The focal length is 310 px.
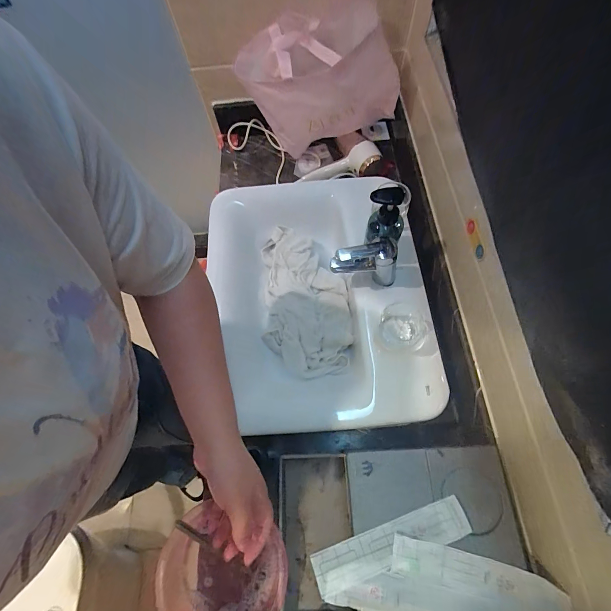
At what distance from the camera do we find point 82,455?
24.4cm

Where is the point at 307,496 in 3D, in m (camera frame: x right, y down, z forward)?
(0.003, 0.349, 0.571)

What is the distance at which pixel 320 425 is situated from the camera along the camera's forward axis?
0.56 meters

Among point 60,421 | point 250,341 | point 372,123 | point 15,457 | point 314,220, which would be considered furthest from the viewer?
point 372,123

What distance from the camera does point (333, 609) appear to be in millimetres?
509

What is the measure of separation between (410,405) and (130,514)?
4.078 feet

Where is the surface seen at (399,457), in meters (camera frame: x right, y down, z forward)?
(0.144, 0.234, 0.479)

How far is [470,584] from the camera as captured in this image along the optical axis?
1.355 feet

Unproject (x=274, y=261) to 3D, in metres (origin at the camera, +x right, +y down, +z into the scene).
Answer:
(-0.073, -0.104, 0.735)

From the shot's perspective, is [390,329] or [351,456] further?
[390,329]

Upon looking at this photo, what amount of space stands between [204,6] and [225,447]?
2.780 feet

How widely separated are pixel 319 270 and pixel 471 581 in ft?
1.89

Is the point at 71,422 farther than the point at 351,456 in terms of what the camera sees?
No

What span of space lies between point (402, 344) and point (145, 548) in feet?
4.13

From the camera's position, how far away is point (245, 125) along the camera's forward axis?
3.010ft

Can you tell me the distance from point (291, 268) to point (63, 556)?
0.88m

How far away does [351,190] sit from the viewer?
741 millimetres

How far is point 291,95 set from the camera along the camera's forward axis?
681mm

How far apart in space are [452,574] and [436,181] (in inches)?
25.31

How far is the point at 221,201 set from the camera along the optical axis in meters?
0.73

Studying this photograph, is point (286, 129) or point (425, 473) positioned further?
point (286, 129)

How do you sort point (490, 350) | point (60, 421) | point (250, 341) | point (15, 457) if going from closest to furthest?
point (15, 457) → point (60, 421) → point (490, 350) → point (250, 341)

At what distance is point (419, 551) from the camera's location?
1.406 ft
